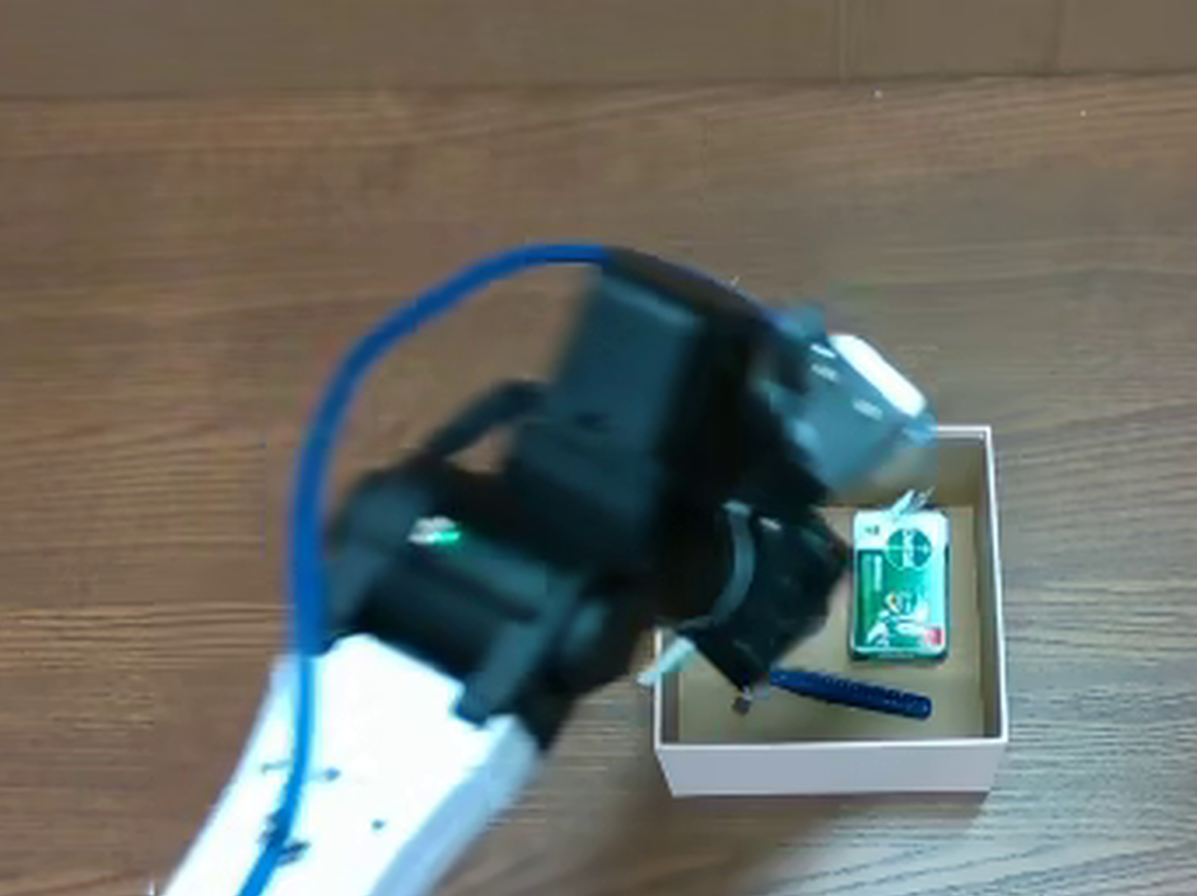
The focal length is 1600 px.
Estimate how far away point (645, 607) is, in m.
0.481
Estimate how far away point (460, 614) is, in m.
0.433
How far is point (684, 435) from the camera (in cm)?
50.4
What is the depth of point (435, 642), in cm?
43.1
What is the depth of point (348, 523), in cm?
45.7
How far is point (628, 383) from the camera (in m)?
0.481
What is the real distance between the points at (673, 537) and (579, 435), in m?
0.059
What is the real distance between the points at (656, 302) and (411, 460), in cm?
8.6
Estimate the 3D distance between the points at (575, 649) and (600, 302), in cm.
10.9
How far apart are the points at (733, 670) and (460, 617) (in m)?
0.191
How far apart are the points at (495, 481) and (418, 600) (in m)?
0.045
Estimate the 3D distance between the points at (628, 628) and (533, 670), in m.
0.047
